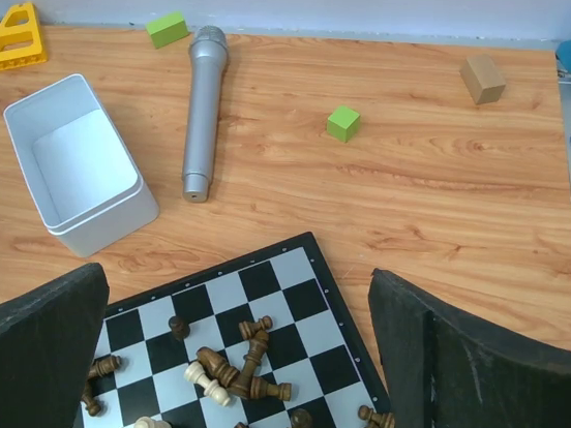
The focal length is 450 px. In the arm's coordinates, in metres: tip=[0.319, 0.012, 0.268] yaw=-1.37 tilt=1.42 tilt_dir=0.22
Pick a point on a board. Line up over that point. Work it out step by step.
Board: at (275, 283)
Going straight down, the gripper lands at: (279, 394)
Error right in the picture ≈ -0.002 m
Error up in the picture ≈ 0.095 m
Picture right, in the arm's axes = (cos(yaw), sin(yaw)) = (cos(-1.37), sin(-1.37)) = (0.199, -0.980)
Picture up, in the arm's axes = (-sin(yaw), cos(yaw)) = (0.980, 0.199)
Move = error right · picture right + error up · picture up = -0.002 · (0.199, -0.980) + 0.095 · (0.980, 0.199) = (0.093, 0.021) m
Target = tip + move = (0.319, 0.012) + (0.093, 0.021) = (0.412, 0.033) m
Length of the move = √(0.093² + 0.021²) = 0.095 m
Lined up before moving (within 0.02 m)? 0.095 ≥ 0.02, so no
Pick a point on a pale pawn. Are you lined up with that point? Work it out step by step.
Pale pawn: at (196, 374)
Going straight down, the gripper lands at: (279, 394)
Error right in the picture ≈ -0.066 m
Error up in the picture ≈ 0.016 m
Picture right, in the arm's axes = (cos(yaw), sin(yaw)) = (cos(-1.37), sin(-1.37)) = (0.199, -0.980)
Picture up, in the arm's axes = (-sin(yaw), cos(yaw)) = (0.980, 0.199)
Move = error right · picture right + error up · picture up = -0.066 · (0.199, -0.980) + 0.016 · (0.980, 0.199) = (0.003, 0.068) m
Target = tip + move = (0.319, 0.012) + (0.003, 0.068) = (0.322, 0.080) m
Length of the move = √(0.003² + 0.068²) = 0.068 m
Lined up (within 0.02 m)? 0.068 ≥ 0.02, so no
